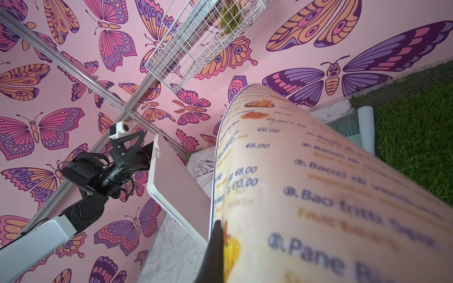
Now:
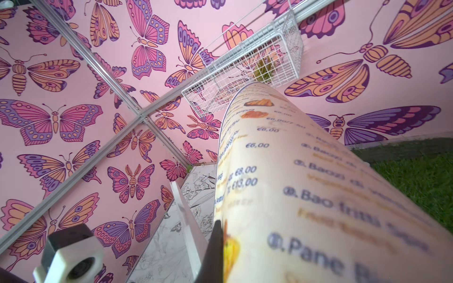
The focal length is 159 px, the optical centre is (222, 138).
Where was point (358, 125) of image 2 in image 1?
[355, 69]
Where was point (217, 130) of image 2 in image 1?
[206, 111]
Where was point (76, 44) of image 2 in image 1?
[40, 46]
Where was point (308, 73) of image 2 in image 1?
[289, 16]
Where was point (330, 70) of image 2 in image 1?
[313, 5]
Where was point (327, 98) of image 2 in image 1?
[315, 43]
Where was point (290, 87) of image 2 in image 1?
[271, 39]
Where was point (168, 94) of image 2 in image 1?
[145, 80]
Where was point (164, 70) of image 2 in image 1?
[135, 54]
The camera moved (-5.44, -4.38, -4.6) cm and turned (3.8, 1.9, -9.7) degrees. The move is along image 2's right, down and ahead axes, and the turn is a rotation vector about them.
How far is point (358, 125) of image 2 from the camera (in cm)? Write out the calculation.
Same point in image 1: (355, 69)
Lens distortion: small, but non-square pixels can throw off triangulation
Estimated depth ≈ 47.7 cm
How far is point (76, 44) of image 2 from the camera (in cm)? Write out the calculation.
Same point in image 1: (40, 46)
Lens distortion: small, but non-square pixels can throw off triangulation
Estimated depth ≈ 67.7 cm
